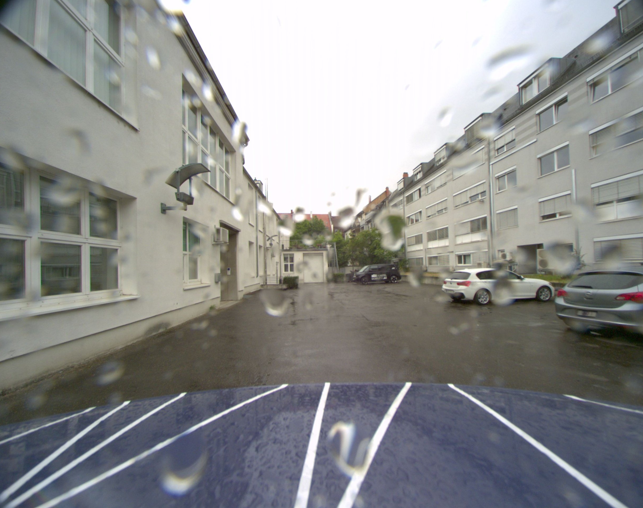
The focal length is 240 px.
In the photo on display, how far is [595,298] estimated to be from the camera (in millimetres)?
4734

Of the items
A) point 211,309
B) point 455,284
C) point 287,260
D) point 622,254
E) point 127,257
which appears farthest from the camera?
point 287,260

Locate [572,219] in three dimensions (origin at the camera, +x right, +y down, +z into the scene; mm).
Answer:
(15305, -2083, 14237)

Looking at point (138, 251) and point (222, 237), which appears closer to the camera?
point (138, 251)

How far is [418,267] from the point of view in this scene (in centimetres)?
3213

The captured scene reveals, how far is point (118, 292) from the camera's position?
5193 millimetres

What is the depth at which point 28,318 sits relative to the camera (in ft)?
11.9

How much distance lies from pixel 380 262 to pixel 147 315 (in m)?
31.8

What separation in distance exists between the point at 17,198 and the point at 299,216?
2896 inches

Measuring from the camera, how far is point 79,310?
4341 millimetres

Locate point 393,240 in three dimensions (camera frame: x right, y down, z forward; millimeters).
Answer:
(10724, -2025, 35127)

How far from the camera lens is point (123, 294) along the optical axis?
17.0 feet

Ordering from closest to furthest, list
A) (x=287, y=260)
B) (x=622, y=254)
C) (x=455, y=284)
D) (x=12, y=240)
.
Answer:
(x=12, y=240)
(x=455, y=284)
(x=622, y=254)
(x=287, y=260)

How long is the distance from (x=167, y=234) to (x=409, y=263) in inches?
1308

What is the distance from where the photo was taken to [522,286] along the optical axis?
923 cm

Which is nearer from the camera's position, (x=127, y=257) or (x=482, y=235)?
(x=127, y=257)

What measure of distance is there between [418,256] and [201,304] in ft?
96.9

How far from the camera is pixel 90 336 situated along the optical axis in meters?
4.21

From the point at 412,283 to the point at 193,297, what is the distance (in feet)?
61.8

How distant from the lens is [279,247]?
28.3m

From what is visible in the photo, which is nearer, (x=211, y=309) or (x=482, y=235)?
(x=211, y=309)

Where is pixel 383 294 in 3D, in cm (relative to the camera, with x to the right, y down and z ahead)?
(396, 259, 1506)

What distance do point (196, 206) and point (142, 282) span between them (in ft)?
11.0
